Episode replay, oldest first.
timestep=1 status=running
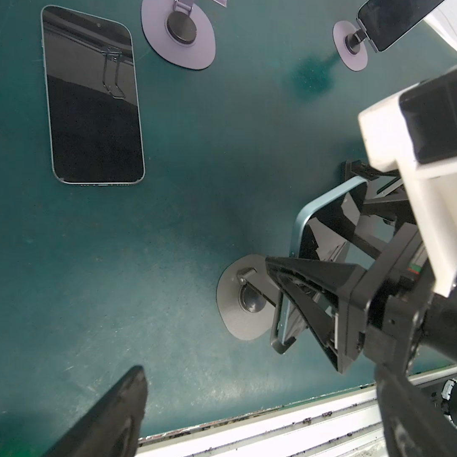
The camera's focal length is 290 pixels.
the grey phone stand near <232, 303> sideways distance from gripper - 1.1 inches to the left.
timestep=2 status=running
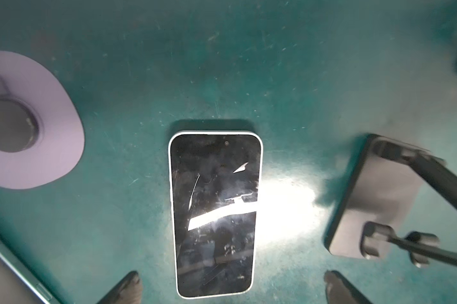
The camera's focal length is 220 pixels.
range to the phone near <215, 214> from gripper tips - 3.6 inches.
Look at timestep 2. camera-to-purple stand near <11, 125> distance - 5.6 inches.
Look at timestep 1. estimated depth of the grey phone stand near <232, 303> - 12.0 inches.
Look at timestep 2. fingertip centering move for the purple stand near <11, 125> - 5.6 inches to the left and 1.8 inches up.
